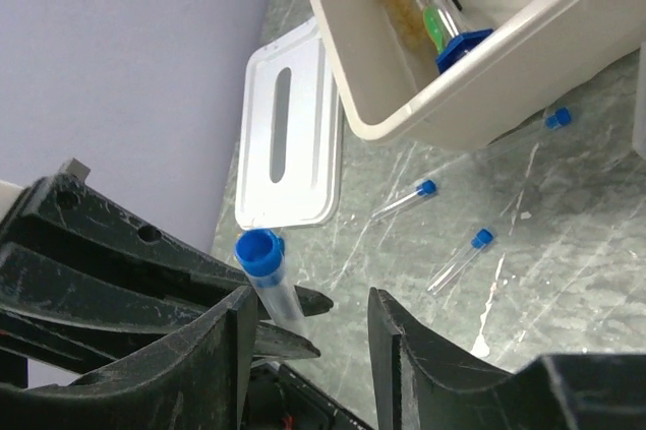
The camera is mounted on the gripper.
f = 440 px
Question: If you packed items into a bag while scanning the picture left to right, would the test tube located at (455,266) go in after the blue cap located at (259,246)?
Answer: Yes

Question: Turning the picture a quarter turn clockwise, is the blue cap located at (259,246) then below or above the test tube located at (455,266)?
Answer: Above

